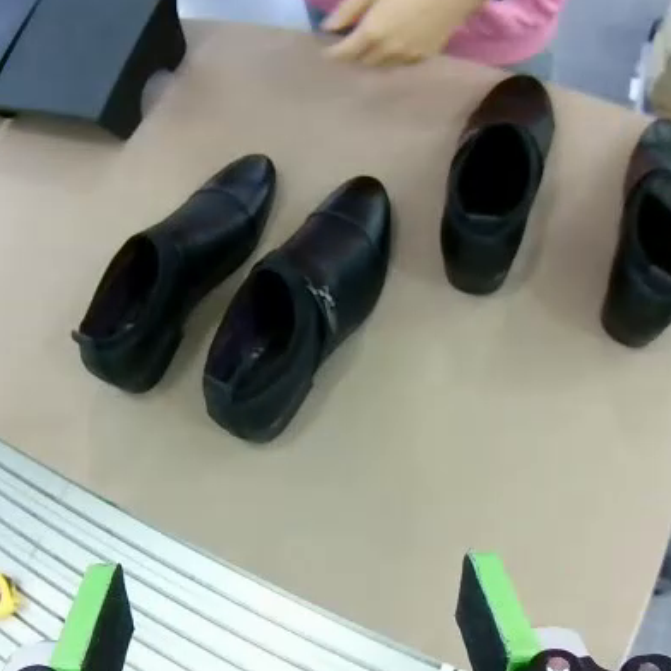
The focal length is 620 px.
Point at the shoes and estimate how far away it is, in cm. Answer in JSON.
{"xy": [302, 305], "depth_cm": 47.3}
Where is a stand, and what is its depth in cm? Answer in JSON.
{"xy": [52, 31], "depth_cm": 67.3}
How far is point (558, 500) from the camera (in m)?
0.47
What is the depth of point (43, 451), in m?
0.58
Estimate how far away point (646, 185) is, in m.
0.44
